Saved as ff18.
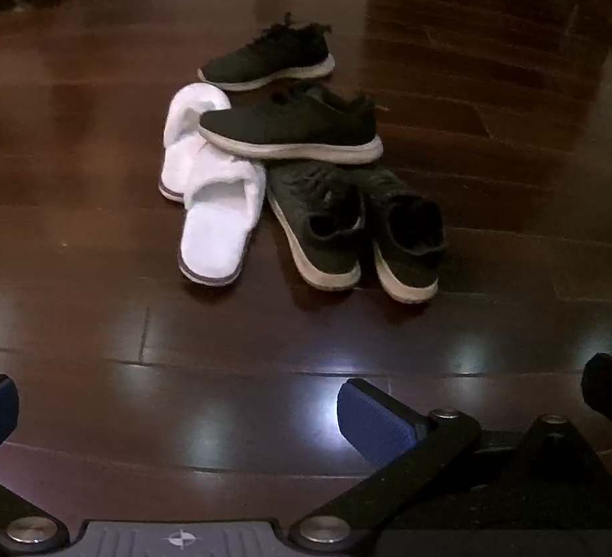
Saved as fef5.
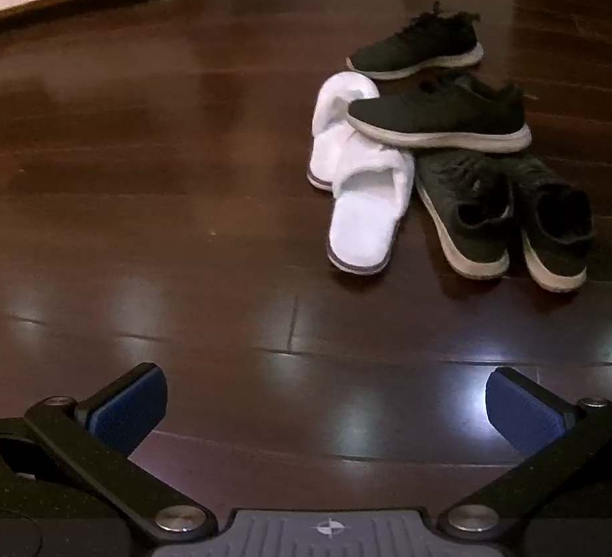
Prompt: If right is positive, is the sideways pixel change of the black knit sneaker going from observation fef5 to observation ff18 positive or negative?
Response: Negative

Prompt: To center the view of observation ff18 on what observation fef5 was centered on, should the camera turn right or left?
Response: Left

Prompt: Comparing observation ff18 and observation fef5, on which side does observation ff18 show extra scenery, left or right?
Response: Right

